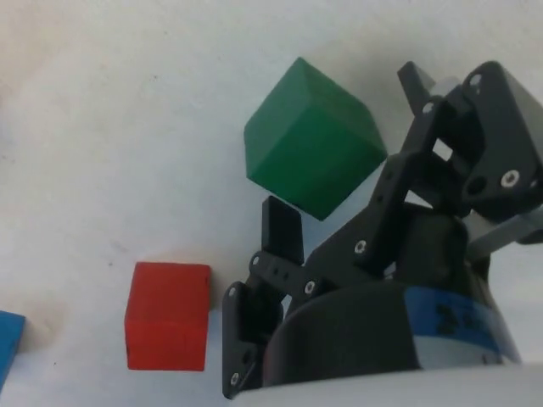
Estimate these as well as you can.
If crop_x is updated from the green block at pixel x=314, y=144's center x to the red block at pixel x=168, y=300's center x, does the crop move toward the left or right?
left

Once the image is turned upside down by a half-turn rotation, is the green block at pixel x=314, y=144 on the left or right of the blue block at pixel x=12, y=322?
left

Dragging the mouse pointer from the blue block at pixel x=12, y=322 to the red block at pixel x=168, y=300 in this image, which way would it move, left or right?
right

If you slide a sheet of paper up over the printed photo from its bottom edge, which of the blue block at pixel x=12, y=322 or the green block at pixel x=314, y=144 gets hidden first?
the blue block

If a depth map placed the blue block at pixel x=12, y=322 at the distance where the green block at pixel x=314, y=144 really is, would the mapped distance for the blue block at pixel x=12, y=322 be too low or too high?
too low

